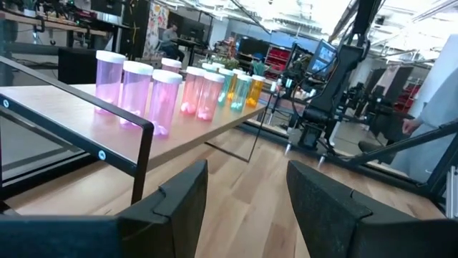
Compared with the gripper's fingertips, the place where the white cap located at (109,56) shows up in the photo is higher.
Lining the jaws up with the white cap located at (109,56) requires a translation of 0.13 m to the left and 0.05 m up.
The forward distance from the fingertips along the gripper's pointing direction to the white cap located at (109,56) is 0.14 m.
